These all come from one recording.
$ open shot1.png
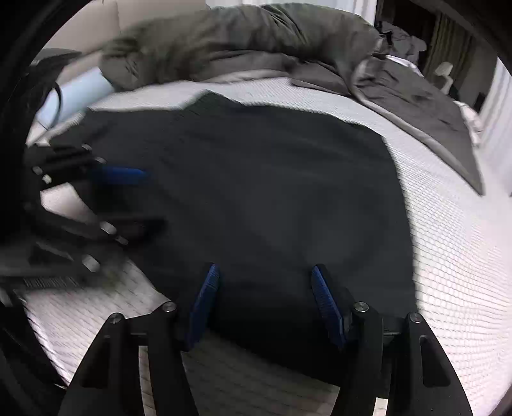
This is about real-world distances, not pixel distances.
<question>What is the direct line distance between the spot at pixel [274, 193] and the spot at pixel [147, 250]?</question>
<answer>11.3cm</answer>
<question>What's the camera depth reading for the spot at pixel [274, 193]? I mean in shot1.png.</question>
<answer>16.2cm</answer>
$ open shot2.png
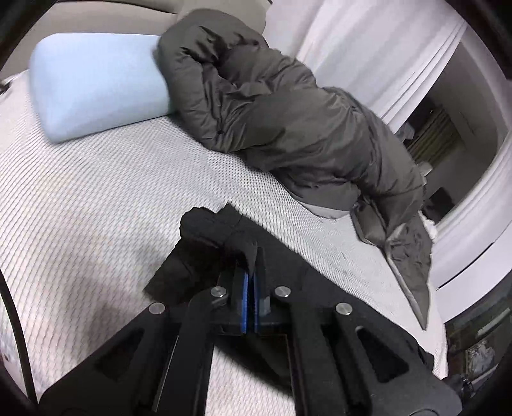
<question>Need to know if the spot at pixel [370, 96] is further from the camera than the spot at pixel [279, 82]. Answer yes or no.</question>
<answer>yes</answer>
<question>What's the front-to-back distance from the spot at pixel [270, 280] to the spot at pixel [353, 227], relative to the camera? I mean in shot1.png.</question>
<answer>2.3cm</answer>
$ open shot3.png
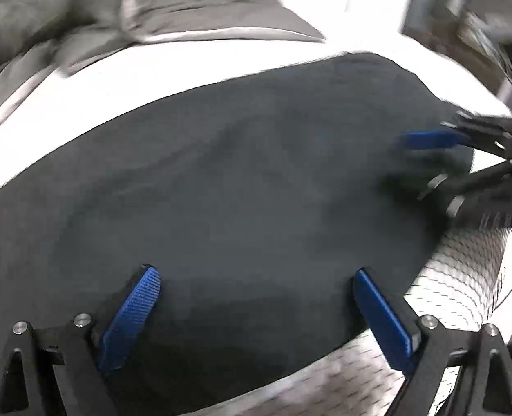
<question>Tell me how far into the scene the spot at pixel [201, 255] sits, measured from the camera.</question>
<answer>15.0cm</answer>
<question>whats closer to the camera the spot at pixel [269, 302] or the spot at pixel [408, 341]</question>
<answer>the spot at pixel [408, 341]</answer>
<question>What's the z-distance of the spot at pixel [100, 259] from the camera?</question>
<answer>14.1cm</answer>
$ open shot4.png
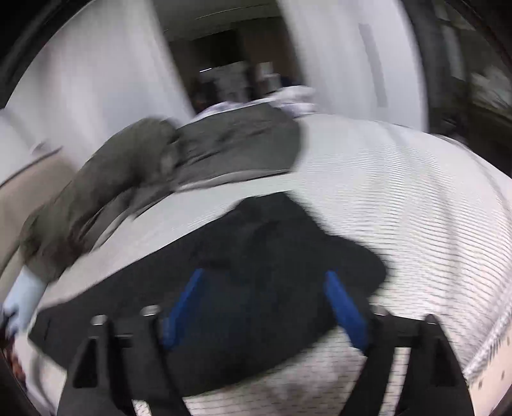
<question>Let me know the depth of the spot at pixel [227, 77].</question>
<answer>266.2cm</answer>
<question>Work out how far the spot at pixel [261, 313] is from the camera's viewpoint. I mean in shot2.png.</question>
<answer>7.0cm</answer>
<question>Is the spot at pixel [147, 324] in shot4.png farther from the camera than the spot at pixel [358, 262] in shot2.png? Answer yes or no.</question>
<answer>no</answer>
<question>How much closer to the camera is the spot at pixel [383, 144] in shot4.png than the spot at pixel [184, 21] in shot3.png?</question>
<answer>8.7cm</answer>
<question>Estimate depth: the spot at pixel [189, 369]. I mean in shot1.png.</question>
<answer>8.5cm</answer>
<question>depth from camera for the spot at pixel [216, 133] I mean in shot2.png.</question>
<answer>46.1cm</answer>
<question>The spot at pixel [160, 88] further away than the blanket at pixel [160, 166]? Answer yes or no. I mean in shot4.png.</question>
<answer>yes</answer>
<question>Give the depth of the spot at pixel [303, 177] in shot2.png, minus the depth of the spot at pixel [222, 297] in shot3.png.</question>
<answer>37.2cm</answer>
